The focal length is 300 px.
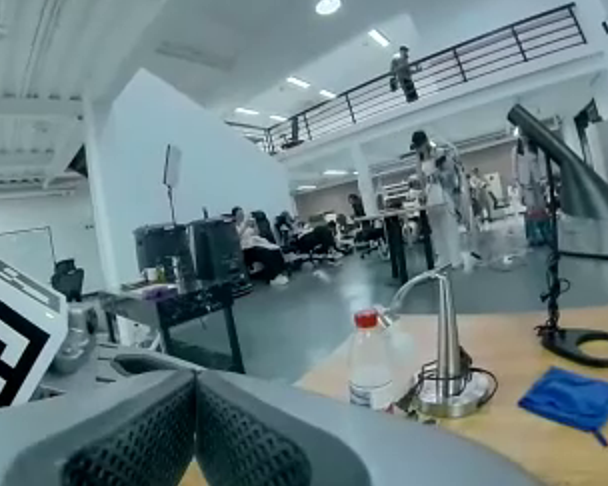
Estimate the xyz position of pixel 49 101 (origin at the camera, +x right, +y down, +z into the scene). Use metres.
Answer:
(-2.525, -1.515, 2.185)

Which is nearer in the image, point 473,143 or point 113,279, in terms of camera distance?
point 113,279

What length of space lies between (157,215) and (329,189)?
3.29 m

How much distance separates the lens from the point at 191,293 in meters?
1.50

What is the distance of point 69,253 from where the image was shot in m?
3.44

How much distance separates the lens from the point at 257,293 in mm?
3703

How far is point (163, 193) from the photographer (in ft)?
9.92

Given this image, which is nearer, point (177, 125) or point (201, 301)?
point (201, 301)

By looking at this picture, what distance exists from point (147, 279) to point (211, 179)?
1.90 m

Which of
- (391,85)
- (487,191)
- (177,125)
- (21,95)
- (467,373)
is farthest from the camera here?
(391,85)

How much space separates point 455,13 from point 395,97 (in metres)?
1.87

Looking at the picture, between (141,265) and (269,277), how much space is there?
5.737 feet

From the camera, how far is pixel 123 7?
156.3 centimetres

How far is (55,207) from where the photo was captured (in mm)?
3351

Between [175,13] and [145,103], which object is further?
[145,103]

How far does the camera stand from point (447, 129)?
5.33 meters

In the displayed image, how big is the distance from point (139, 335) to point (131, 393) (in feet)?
8.74

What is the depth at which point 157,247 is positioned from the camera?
2.71 m

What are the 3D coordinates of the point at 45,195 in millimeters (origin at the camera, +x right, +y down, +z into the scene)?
(-3662, -700, 3260)

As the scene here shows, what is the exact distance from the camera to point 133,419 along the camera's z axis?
6.6cm

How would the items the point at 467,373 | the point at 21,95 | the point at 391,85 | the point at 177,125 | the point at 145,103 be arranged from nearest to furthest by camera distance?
the point at 467,373 → the point at 21,95 → the point at 145,103 → the point at 177,125 → the point at 391,85

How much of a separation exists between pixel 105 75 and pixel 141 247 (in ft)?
5.53

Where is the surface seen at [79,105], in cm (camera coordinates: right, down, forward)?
(-233.1, -153.4, 246.0)
